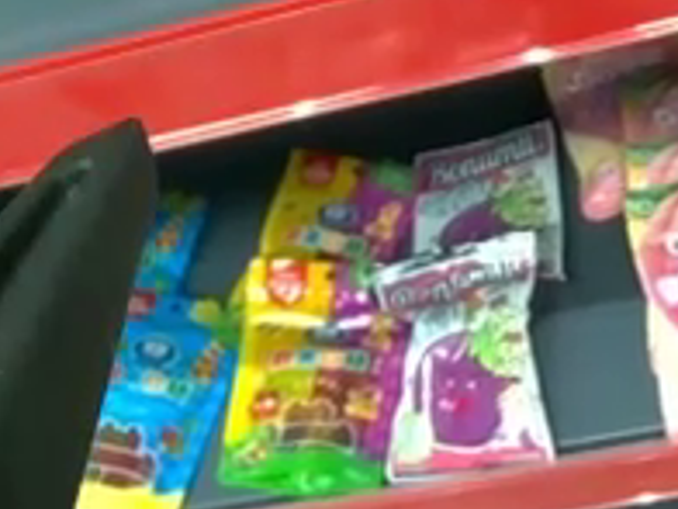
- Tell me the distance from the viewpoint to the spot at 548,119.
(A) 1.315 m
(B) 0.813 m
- (B)
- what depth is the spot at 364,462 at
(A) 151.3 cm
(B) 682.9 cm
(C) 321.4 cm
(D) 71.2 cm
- (D)
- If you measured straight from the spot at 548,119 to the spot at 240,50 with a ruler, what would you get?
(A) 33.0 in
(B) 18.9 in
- (B)
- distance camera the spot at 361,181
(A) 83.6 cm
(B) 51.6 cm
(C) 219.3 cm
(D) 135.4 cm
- (A)
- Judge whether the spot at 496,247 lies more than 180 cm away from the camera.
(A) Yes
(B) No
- (B)
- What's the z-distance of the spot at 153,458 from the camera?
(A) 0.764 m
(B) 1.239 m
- (A)
